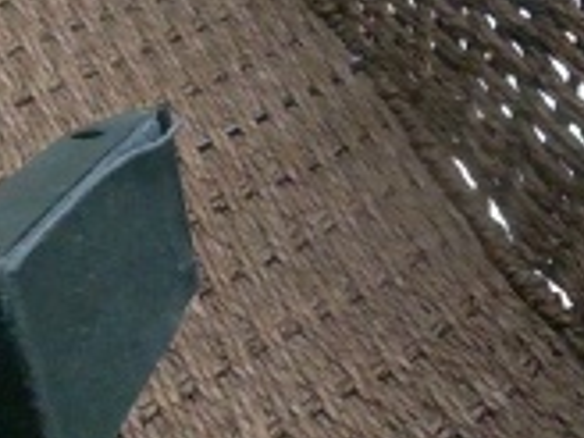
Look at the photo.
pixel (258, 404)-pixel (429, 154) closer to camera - Pixel (258, 404).
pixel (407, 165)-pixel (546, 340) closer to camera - Pixel (546, 340).
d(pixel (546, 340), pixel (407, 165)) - 8 cm.
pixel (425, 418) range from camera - 22 cm.
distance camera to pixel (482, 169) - 24 cm.
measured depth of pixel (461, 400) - 22 cm.
